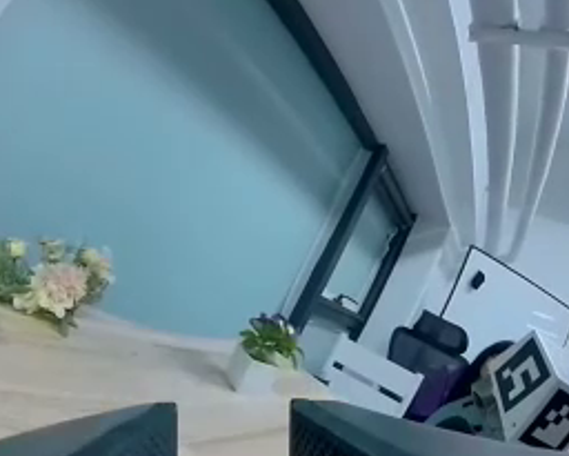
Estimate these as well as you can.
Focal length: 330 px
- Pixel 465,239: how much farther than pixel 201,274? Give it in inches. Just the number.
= 64.8
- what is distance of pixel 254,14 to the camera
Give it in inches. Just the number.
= 39.0
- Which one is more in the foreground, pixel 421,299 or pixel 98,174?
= pixel 98,174
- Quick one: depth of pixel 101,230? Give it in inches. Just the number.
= 32.5
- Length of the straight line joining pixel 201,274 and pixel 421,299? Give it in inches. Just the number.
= 67.7
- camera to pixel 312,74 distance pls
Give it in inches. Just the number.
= 50.7
